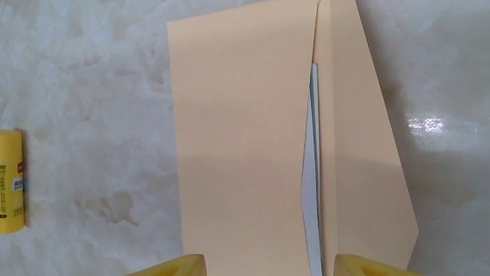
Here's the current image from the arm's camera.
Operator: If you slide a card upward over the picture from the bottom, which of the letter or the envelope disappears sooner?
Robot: The letter.
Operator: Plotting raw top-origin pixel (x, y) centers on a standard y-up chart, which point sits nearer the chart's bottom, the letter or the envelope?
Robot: The envelope.
